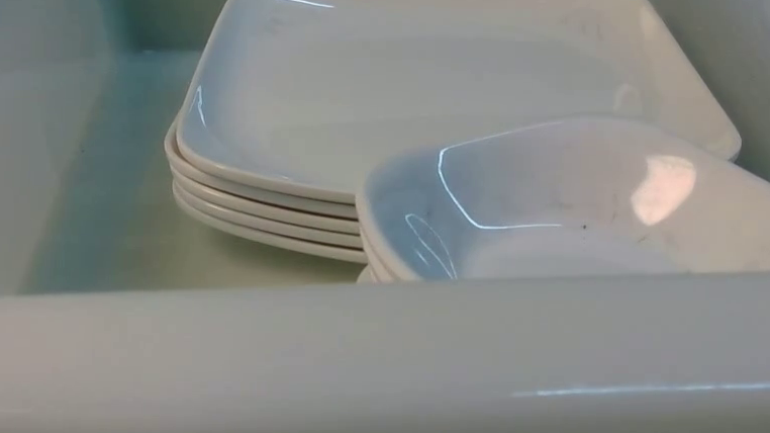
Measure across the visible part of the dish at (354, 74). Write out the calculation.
Real size ≈ 23.9 cm
Opposite edges: (189, 91), (706, 88)
Size in the image = √((706 − 189)² + (91 − 88)²) = 517 px
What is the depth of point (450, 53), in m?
0.49
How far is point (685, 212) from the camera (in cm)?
29.4
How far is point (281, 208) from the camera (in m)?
0.36
